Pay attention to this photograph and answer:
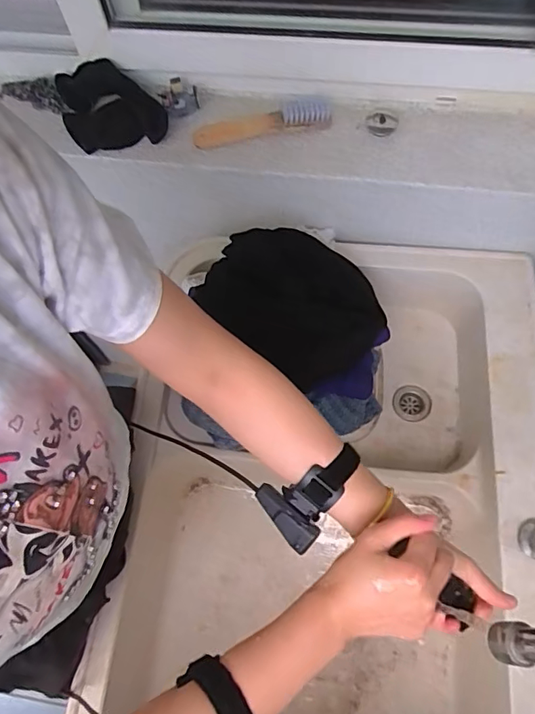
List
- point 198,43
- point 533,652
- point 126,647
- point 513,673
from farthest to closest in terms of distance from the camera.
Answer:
point 126,647, point 198,43, point 513,673, point 533,652

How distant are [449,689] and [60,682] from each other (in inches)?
21.69

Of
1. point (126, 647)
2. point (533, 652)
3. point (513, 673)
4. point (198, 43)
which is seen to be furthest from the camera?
point (126, 647)

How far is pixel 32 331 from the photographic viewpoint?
11.36 inches

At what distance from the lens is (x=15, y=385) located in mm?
275

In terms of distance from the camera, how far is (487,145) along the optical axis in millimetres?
712

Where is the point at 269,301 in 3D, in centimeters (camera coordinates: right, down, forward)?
(0.3, -7.5, 67.2)

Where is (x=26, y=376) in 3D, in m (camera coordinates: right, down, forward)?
(-0.138, 0.011, 0.284)

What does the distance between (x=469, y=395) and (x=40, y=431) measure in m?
0.78

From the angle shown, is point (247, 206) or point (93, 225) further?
point (247, 206)

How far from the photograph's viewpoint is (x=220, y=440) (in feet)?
2.37

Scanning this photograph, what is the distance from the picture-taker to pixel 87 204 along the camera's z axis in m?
0.30

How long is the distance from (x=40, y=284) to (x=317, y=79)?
0.59 meters

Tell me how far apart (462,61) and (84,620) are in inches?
32.47

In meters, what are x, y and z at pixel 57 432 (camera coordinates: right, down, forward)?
(-0.131, 0.047, 0.313)

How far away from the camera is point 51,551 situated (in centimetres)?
32.1

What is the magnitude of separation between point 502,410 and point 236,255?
43.5 centimetres

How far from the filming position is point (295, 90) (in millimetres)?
737

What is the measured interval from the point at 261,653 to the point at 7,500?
221mm

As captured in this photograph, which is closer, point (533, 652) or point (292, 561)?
point (533, 652)

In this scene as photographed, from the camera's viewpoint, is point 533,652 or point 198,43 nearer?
point 533,652

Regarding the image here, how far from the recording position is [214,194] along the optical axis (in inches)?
30.97

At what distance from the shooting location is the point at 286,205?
77.7 cm
